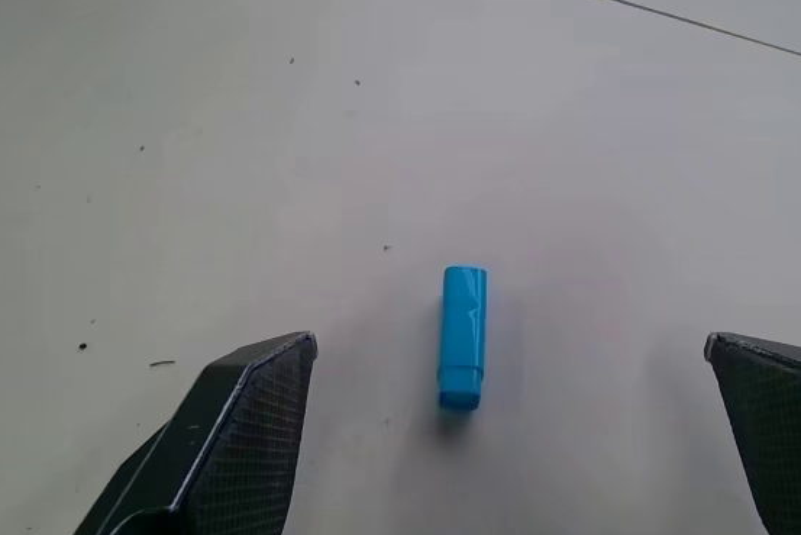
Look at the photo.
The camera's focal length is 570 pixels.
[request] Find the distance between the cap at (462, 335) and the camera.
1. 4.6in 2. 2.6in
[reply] 1
